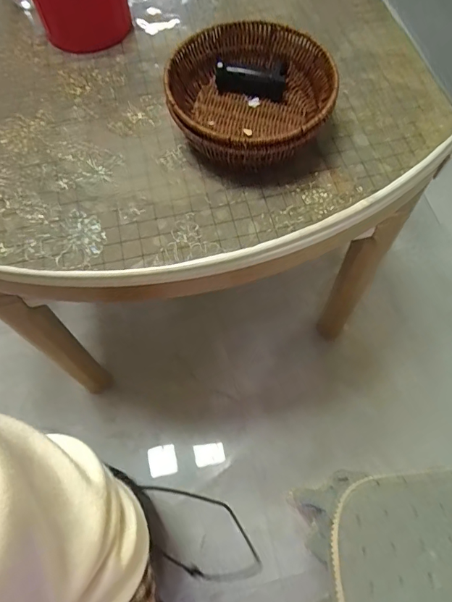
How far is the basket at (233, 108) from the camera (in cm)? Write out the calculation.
Endpoints: (164, 94), (338, 94)
Actual size ≈ 24.3 cm
Size in pixels = 338 - 164 = 174 px
Focal length ≈ 440 px
Distance = focal length × actual size / size in pixels = 440 × 24.3 / 174 = 61.4 cm
